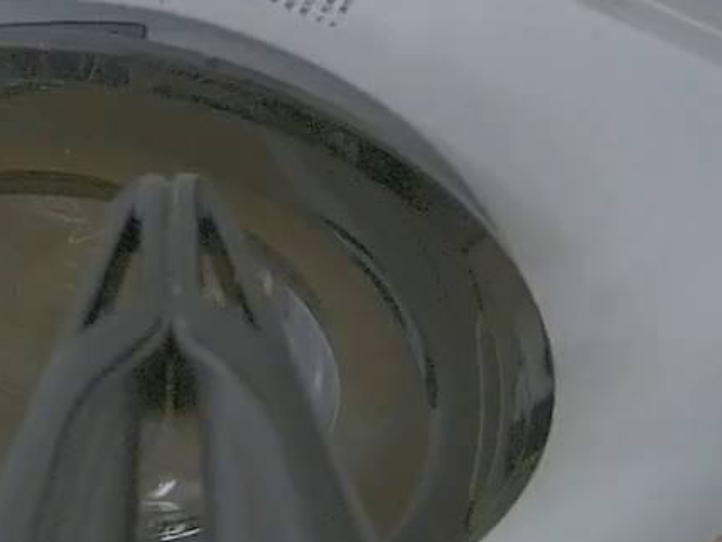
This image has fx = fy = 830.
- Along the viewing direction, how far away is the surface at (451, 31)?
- I'd estimate 13.2 inches.
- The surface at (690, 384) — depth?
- Around 20.3 inches.
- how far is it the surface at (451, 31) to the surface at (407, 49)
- About 0.7 inches.
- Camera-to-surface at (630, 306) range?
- That's 18.3 inches.
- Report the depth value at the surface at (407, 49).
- Approximately 13.4 inches.
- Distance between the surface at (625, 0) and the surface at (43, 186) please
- Just about 10.2 inches.
